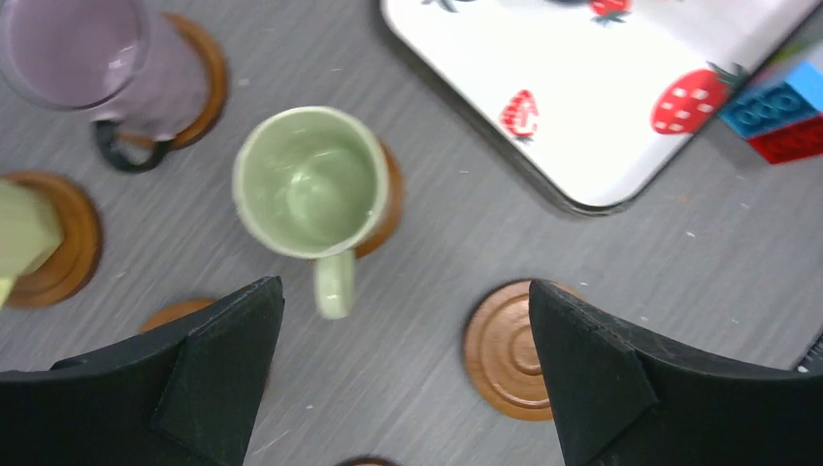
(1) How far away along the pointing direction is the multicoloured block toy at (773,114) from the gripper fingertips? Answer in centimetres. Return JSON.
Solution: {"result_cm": 17.8}
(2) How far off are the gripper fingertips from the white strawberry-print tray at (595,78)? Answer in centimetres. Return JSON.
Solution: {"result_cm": 27.9}
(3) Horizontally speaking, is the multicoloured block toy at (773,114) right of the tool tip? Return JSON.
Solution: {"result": true}
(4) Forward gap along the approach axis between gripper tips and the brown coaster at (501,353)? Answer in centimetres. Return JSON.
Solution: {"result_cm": 5.6}
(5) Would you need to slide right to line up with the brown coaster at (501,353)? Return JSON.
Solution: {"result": true}
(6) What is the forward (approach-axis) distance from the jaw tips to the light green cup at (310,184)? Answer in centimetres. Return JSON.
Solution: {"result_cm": 15.9}
